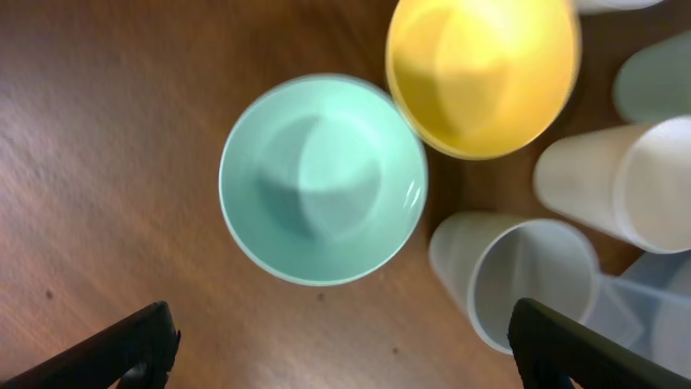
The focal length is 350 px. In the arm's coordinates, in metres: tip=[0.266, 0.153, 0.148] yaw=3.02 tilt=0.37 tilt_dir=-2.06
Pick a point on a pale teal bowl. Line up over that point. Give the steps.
Pale teal bowl: at (322, 176)
Spot straight below the gripper: (315, 217)
Gap right in the picture ≈ 0.006 m
Gap up in the picture ≈ 0.029 m
Picture right, in the arm's axes = (cos(yaw), sin(yaw)) = (cos(3.02), sin(3.02)) = (-0.993, 0.121)
Picture up, in the arm's axes = (-sin(yaw), cos(yaw)) = (-0.121, -0.993)
Move = gap right · picture right + gap up · picture up = 0.006 · (-0.993, 0.121) + 0.029 · (-0.121, -0.993) = (-0.009, -0.028) m
New position = tip + move = (0.266, 0.153) + (-0.009, -0.028) = (0.257, 0.125) m
Length of the move = √((-0.009)² + (-0.028)²) = 0.029 m
Already lined up (within 0.02 m)? 0.029 ≥ 0.02, so no
